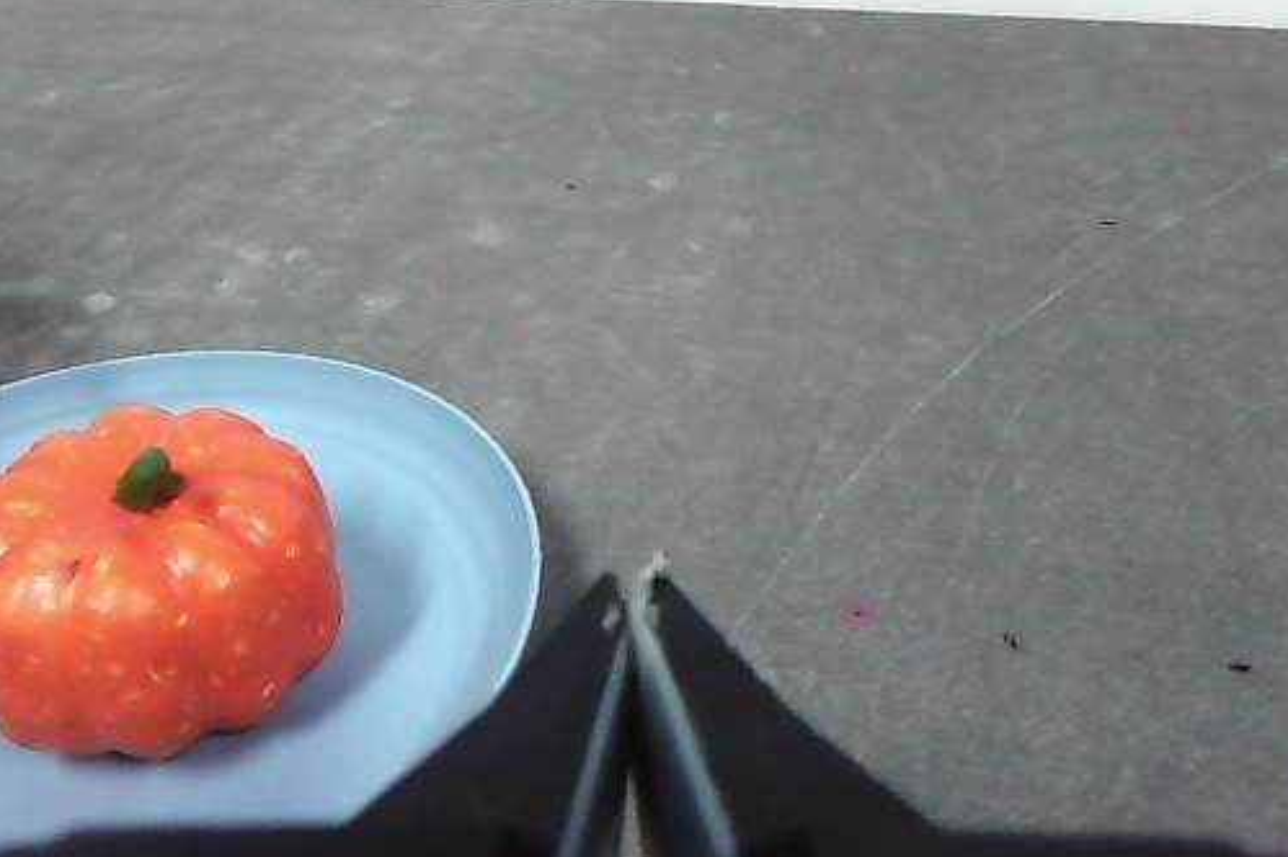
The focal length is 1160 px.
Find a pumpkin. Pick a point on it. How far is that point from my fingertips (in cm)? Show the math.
Where the fingertips would meet: at (631, 603), depth ≈ 13.4 cm
Pumpkin: at (138, 579), depth ≈ 22.7 cm
Forward = object depth − fingertip depth = 22.7 − 13.4 = 9.3 cm
Right of the fingertips ≈ -9.6 cm
Down from the fingertips ≈ 1.3 cm
Straight-line distance = √(forward² + right² + down²) = √(9.3² + (-9.6)² + 1.3²) = 13.4 cm
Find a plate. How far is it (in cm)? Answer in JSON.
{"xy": [445, 512], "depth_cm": 31.7}
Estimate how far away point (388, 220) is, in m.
0.48
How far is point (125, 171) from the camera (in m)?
0.52
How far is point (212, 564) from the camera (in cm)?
23.4
